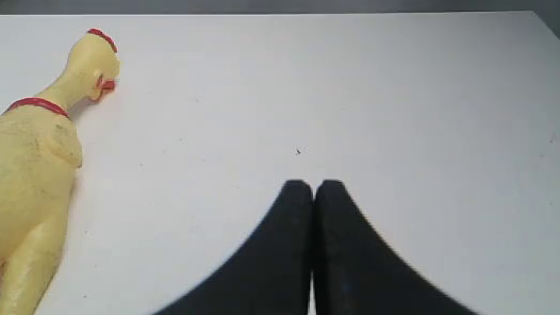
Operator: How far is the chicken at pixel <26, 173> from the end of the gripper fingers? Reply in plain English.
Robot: The gap from the gripper tips to the chicken at pixel <26, 173> is around 27.0 cm.
